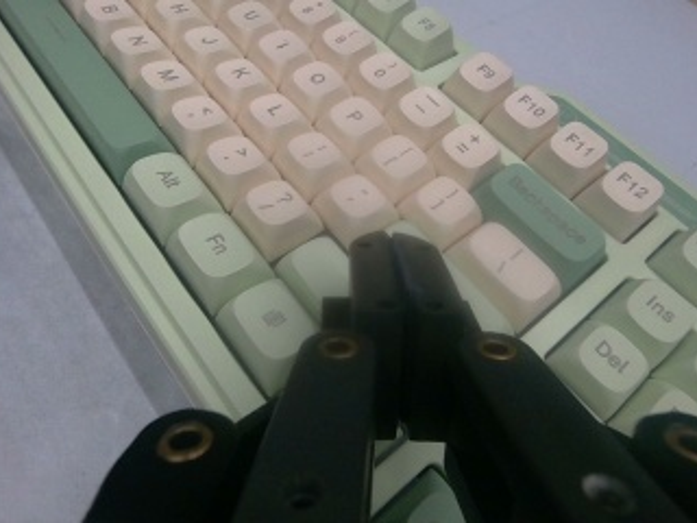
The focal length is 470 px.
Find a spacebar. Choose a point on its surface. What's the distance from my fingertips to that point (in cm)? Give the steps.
Where the fingertips would meet: pixel (383, 277), depth: about 11.0 cm
Spacebar: pixel (112, 120), depth: about 12.6 cm
Ahead = object depth - fingertip depth = 12.6 - 11.0 = 1.6 cm
Right of the fingertips: about -7.2 cm
Down from the fingertips: about -4.2 cm
Distance = sqrt(ahead^2 + right^2 + down^2) = sqrt(1.6^2 + (-7.2)^2 + (-4.2)^2) = 8.5 cm
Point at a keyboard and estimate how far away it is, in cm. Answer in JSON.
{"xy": [255, 131], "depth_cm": 13.4}
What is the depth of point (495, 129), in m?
0.15
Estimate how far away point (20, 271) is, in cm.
12.8
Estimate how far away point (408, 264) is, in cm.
8.8
